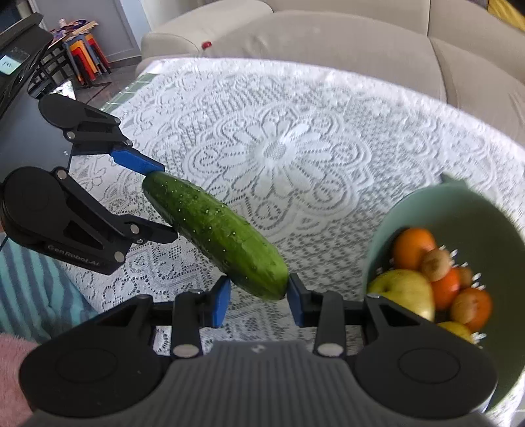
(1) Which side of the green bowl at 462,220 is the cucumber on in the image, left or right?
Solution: Left
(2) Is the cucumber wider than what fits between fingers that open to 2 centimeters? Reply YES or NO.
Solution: YES
